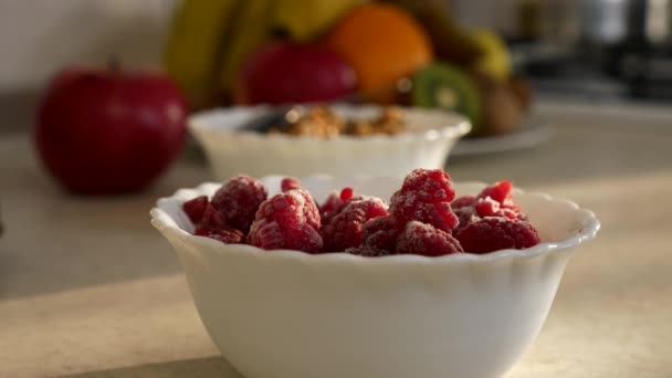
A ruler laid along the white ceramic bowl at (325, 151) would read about 117 millimetres.
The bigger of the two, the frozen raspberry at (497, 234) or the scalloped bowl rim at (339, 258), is the scalloped bowl rim.
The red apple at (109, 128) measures 73 millimetres across.
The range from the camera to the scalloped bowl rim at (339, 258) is 426 millimetres.
